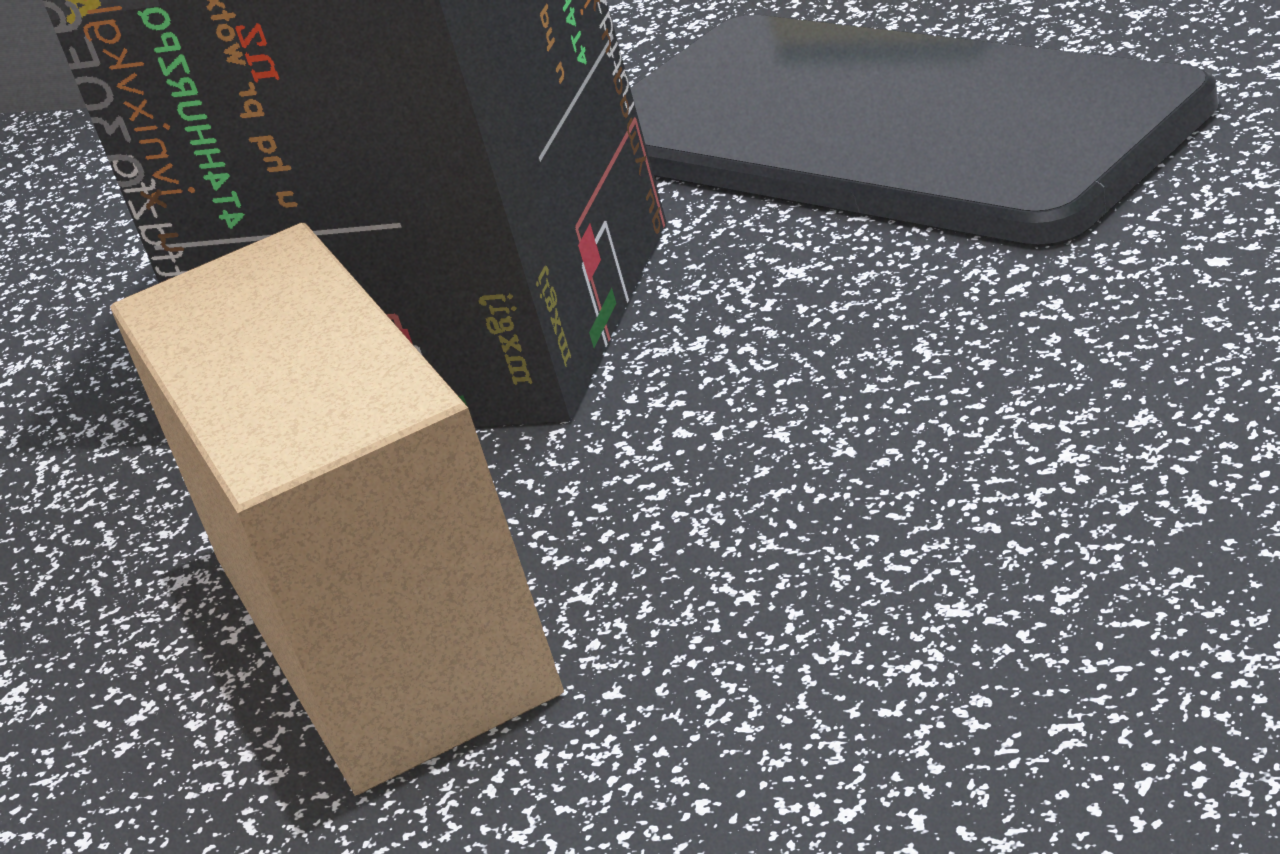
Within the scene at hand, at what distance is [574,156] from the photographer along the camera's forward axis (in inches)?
18.46

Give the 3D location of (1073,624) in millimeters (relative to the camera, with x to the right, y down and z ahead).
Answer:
(69, 32, 372)

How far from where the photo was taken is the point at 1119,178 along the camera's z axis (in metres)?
0.476

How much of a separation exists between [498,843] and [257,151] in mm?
150

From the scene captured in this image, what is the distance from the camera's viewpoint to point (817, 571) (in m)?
0.400

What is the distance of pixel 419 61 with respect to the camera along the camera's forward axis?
0.420m

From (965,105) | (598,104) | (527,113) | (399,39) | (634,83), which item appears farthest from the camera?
(634,83)

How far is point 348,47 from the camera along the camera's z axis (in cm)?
42.2

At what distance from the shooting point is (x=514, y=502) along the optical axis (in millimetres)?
441

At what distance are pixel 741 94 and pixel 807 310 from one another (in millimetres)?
93

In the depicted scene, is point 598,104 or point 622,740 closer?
point 622,740

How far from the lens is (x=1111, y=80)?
0.508 m

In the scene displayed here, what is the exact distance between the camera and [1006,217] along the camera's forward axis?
47.2cm

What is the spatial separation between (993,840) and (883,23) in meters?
0.294

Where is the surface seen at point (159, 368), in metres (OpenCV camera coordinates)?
(-0.081, -0.010, 0.392)

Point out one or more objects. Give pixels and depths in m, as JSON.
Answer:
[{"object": "box", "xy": [342, 502], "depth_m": 0.355}]

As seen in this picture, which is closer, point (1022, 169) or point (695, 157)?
point (1022, 169)

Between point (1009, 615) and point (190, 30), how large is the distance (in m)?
0.184
